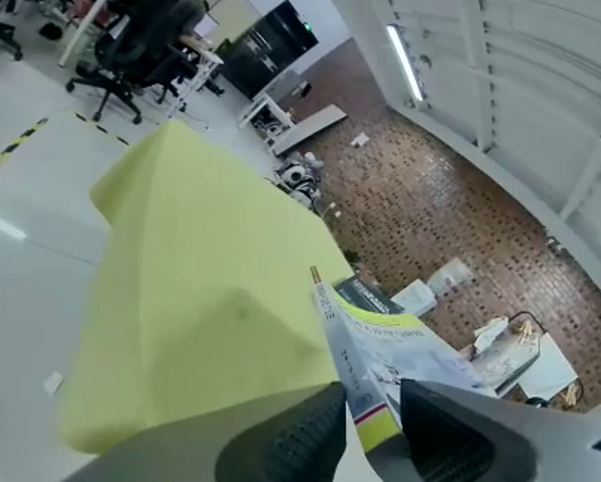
From the viewpoint of this photo, the surface at (x=196, y=148) is 1.6 feet away.
The real-world distance between the surface at (x=386, y=139) and the surface at (x=463, y=336) is approximately 11.5 feet.
A straight line from the surface at (x=494, y=96) to the surface at (x=461, y=324) would be 9.4 feet long.
The camera is separated from the surface at (x=534, y=349) by 3.4 feet.
The additional distance from the camera to the surface at (x=386, y=139), beyond the surface at (x=494, y=96), is 6.2 feet.
The surface at (x=209, y=105) lies at roughly 12.0 feet from the camera.
Looking through the camera, the surface at (x=463, y=336) is about 6.2 feet away.
